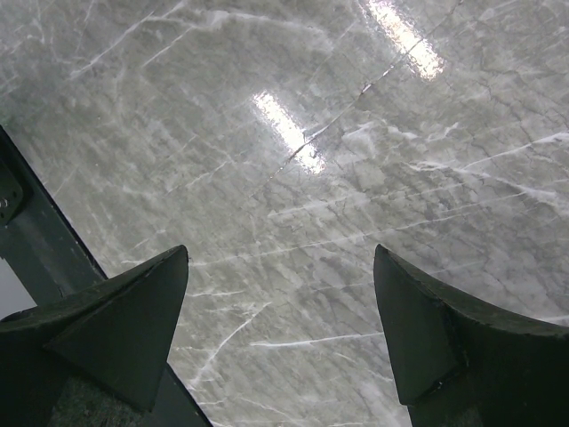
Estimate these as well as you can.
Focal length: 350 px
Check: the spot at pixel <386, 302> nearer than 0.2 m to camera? Yes.
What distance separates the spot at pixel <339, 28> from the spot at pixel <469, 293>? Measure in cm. My estimate is 19.1 cm.
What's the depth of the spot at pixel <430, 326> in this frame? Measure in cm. It's roughly 8.7 cm from the lens.
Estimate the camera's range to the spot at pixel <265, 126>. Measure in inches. Close to 10.1 in.
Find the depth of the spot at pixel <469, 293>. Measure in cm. The camera is 22.6 cm from the spot at pixel <469, 293>.
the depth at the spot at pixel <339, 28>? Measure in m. It's about 0.222 m away.
